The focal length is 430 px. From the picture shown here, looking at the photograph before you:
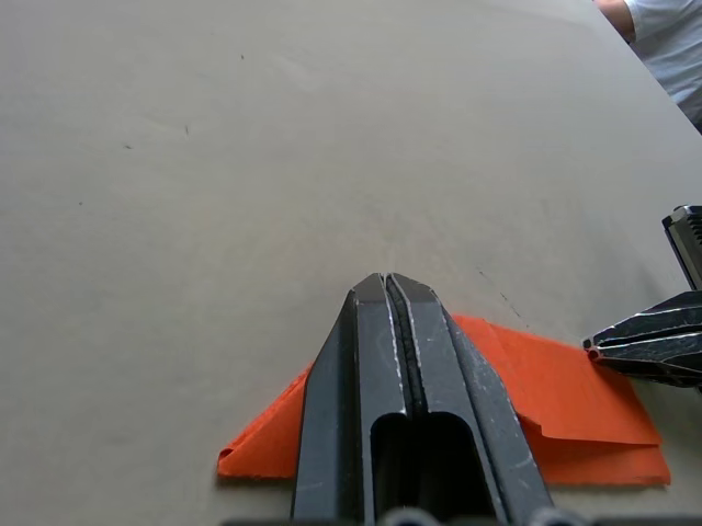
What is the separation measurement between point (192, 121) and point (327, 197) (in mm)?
43

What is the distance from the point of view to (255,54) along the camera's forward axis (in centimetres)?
14.4

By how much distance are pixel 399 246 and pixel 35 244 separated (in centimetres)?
8.7

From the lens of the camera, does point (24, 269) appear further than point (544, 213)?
No

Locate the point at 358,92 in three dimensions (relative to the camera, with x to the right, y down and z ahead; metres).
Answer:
(0.003, -0.063, 0.159)

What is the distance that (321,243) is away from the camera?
0.372 feet

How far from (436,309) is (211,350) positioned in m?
0.04

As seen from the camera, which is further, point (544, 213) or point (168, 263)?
point (544, 213)

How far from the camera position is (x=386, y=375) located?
63 mm

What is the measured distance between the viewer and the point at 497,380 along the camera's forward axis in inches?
2.60

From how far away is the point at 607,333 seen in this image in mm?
139

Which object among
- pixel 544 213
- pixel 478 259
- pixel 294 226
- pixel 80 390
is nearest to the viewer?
pixel 80 390

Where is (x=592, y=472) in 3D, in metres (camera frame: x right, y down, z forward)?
(0.063, 0.055, 0.110)

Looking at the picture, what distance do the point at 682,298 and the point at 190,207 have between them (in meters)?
0.16

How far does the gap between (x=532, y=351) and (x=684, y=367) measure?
0.06m

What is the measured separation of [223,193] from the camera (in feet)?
0.35

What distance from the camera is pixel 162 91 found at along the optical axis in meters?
0.12

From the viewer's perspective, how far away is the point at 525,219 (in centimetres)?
16.6

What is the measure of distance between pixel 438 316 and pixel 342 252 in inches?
1.83

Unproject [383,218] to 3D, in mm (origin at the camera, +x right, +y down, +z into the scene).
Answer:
(10, -13, 128)

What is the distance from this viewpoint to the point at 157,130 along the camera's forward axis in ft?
0.37

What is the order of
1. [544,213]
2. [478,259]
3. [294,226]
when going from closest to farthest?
[294,226] < [478,259] < [544,213]

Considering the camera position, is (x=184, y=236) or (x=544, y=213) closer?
(x=184, y=236)
